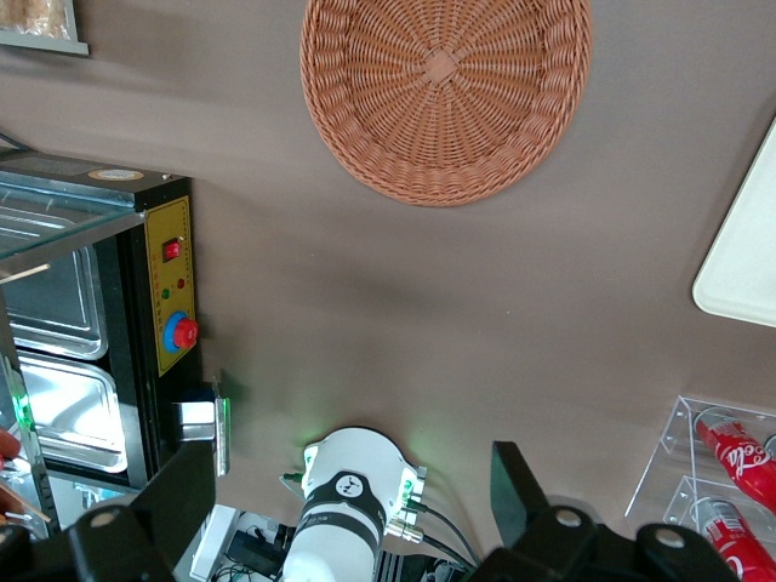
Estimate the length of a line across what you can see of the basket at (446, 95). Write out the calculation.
Physical span ≈ 28.3 cm
Opposite edges: (307, 103), (578, 103)
Apparent span = 578 - 307 = 271 px
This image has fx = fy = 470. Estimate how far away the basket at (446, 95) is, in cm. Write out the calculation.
Depth = focal length * physical span / apparent span = 470 * 28.3 / 271 = 49.1 cm
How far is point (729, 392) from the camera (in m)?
0.627
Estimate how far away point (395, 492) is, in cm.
69.5
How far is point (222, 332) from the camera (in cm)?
72.5
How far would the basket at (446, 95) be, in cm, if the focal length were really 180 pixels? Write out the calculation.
Depth = focal length * physical span / apparent span = 180 * 28.3 / 271 = 18.8 cm
